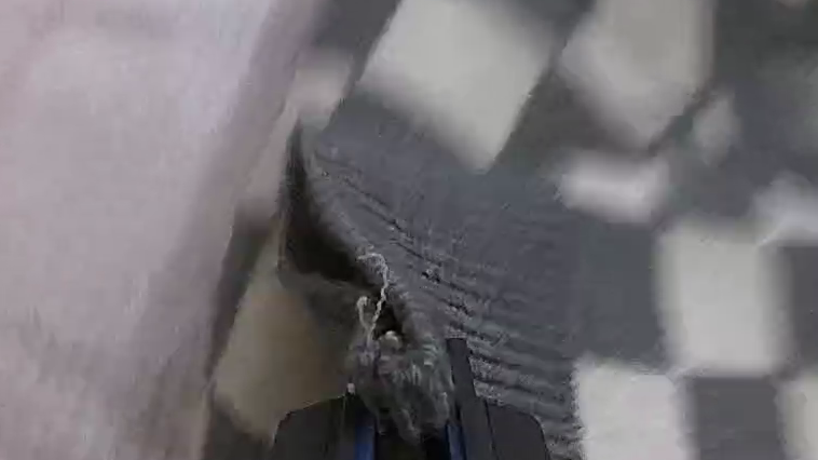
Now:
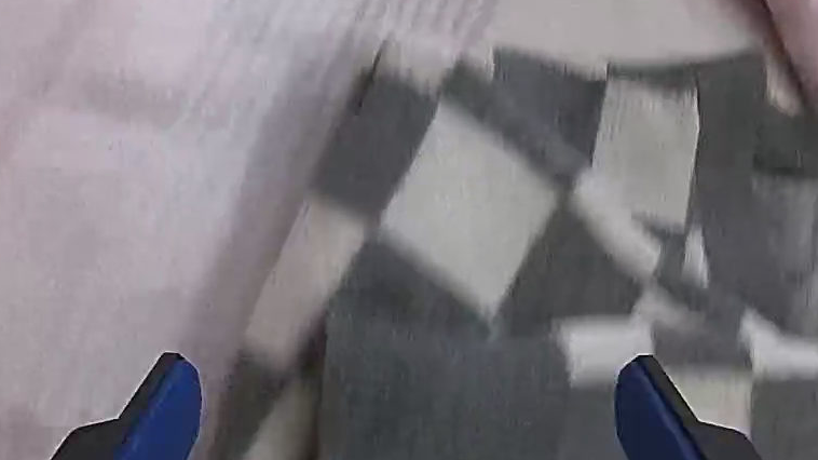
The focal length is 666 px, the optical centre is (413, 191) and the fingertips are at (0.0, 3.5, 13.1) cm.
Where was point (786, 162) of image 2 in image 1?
[798, 42]
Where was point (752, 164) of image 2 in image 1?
[768, 43]
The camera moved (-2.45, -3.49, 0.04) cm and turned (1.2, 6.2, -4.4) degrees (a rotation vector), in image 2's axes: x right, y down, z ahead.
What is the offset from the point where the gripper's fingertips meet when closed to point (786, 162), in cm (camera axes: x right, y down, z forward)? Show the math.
Same point in image 1: (798, 42)
Lens distortion: too large to triangulate
Depth by eye ≈ 27.7 cm
Right of the camera ≈ 17.5 cm
Down from the camera ≈ -1.3 cm
From the fingertips = (right, down, depth) - fingertips = (17.5, -1.3, 27.7) - (0.0, 3.5, 13.1) = (17.5, -4.8, 14.6) cm
Between the fingers? no
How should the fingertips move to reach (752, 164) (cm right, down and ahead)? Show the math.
Same point in image 1: (768, 43)
Lens distortion: too large to triangulate
Depth by eye ≈ 26.8 cm
Right of the camera ≈ 15.1 cm
Down from the camera ≈ -1.2 cm
From the fingertips = (right, down, depth) - fingertips = (15.1, -1.2, 26.8) - (0.0, 3.5, 13.1) = (15.1, -4.7, 13.7) cm
Between the fingers? no
